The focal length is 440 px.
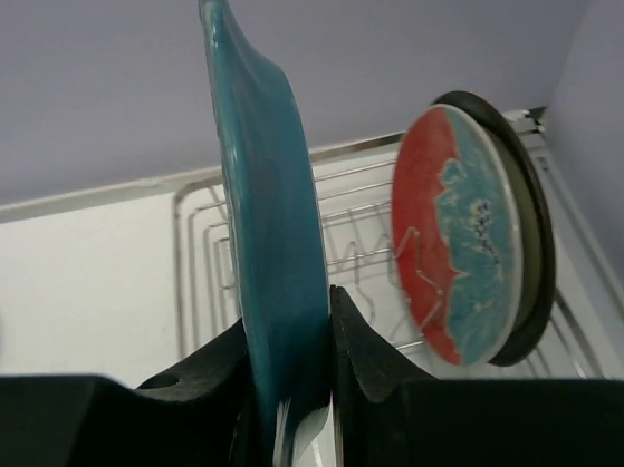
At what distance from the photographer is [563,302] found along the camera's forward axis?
1.452 ft

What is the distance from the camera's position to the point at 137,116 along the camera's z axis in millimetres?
512

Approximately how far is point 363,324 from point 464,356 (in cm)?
27.6

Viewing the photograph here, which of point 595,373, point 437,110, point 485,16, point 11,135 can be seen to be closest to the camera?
point 437,110

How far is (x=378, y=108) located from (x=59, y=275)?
439mm

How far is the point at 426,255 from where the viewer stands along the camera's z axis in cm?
41.8

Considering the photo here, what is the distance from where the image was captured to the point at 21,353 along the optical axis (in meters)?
0.480

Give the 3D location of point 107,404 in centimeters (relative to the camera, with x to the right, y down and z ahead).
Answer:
(-1.6, 1.3, 3.4)

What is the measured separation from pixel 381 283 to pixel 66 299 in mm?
362

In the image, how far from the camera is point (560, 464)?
0.096 feet

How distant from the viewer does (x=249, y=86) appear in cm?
9.7

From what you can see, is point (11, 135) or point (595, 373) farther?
point (11, 135)

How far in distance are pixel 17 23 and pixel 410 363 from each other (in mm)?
484

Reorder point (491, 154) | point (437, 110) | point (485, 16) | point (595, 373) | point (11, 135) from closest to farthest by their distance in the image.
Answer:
point (491, 154) < point (437, 110) < point (595, 373) < point (485, 16) < point (11, 135)

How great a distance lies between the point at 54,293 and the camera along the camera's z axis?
51.8 centimetres

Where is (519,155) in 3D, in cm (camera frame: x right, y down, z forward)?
(12.6, -4.7, 26.5)

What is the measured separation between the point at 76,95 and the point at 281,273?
48.1cm

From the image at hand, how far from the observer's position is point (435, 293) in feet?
1.331

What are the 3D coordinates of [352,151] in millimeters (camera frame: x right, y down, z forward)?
(53, -108, 580)

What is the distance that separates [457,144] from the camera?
341 mm

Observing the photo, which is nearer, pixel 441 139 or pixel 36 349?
pixel 441 139

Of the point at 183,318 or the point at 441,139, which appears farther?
the point at 183,318

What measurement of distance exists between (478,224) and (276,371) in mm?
276
